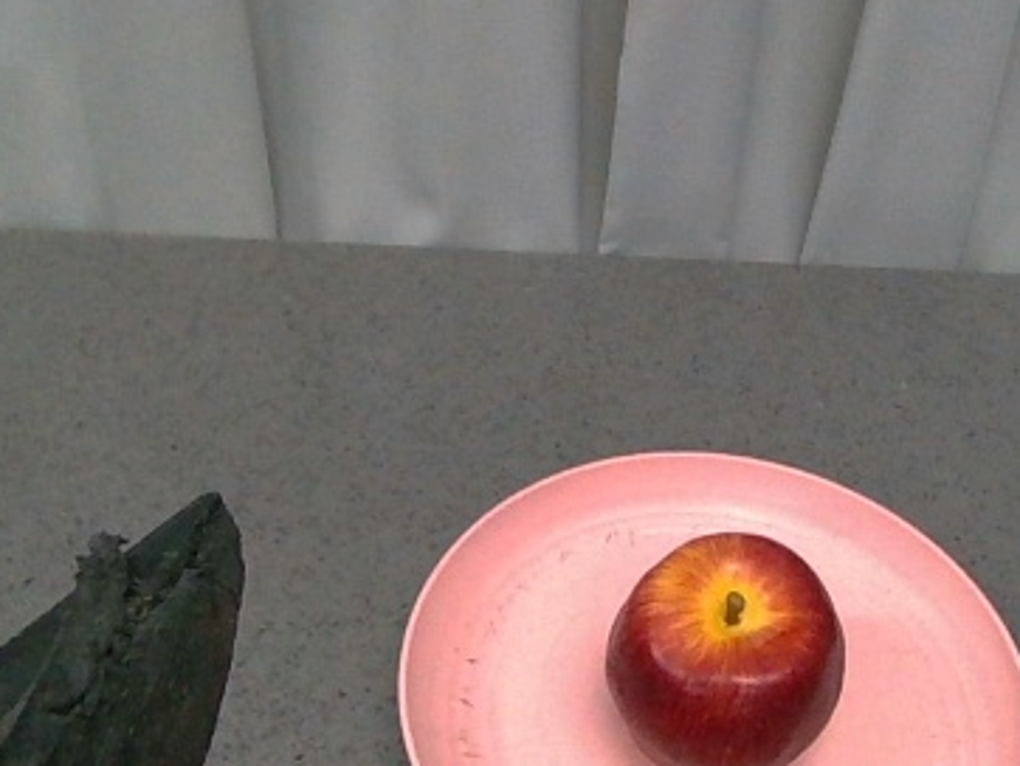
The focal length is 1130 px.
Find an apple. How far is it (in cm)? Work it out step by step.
Position in the image: (728, 663)
Edges: (644, 741), (813, 572)
Apparent size = √((813 - 644)² + (741 - 572)²) = 239 px
True size ≈ 7.9 cm
Depth = focal length · true size / apparent size = 1130 · 7.9 / 239 = 37.4 cm
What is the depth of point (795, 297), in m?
0.679
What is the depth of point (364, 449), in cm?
53.8
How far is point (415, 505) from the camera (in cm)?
50.8
